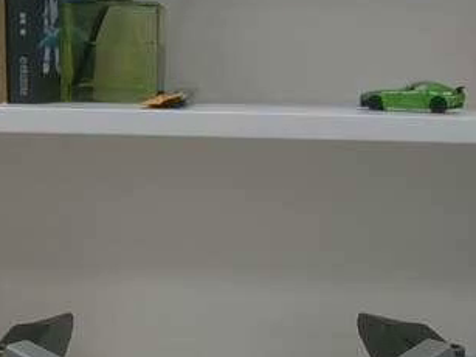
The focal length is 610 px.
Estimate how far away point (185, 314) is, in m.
0.723
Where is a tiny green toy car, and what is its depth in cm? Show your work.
Position in the image: (413, 95)
Opposite edges: (360, 95), (465, 98)
Apparent size = sqrt((465 - 360)**2 + (98 - 95)**2) = 105 px
Real size ~ 8.2 cm
Distance = focal length * real size / apparent size = 610 * 8.2 / 105 = 47.6 cm
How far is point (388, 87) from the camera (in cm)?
66.0
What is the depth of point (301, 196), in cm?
69.4
